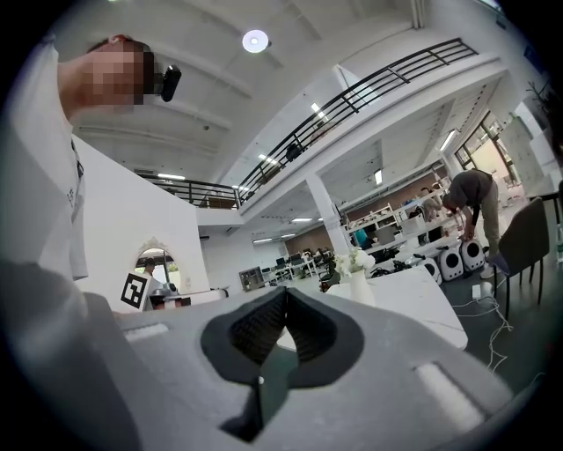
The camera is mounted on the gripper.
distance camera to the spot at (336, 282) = 258 centimeters
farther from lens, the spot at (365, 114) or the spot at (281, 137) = the spot at (281, 137)
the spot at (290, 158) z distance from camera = 313 centimeters
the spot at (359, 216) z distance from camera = 608 centimeters
